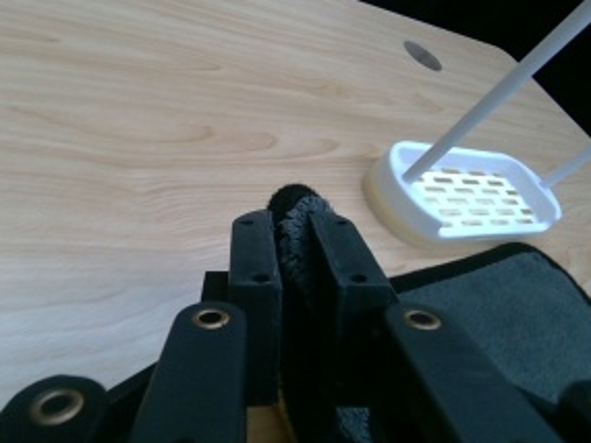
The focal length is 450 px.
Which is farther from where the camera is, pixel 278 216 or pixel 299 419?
pixel 278 216

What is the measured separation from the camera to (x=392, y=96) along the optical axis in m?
0.393

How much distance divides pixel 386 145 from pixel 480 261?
0.336 feet

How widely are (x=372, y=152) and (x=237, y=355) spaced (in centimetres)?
27.3

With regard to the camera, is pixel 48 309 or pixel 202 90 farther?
pixel 202 90

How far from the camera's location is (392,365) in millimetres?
66

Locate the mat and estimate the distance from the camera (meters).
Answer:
(519, 309), 0.273 meters

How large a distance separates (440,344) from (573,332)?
268 mm

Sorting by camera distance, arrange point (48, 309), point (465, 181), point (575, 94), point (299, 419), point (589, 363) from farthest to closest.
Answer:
point (575, 94) > point (465, 181) > point (589, 363) > point (48, 309) > point (299, 419)

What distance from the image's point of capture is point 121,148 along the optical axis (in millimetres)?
206

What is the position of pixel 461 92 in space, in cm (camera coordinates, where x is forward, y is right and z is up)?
(48.2, 16.8, 13.3)

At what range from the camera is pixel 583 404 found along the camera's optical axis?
56mm

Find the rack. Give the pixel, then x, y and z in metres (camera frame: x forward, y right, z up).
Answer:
[471,193], at (0.325, 0.120, 0.019)

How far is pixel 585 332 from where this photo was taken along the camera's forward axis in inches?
11.46

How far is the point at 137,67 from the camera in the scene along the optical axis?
24.8 cm

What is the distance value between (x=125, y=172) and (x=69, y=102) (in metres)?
0.048

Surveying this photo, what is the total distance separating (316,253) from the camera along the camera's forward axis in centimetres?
9.2

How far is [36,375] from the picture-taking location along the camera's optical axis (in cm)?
13.3

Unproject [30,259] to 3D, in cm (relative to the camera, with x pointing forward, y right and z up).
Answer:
(15.3, -9.6, -1.4)
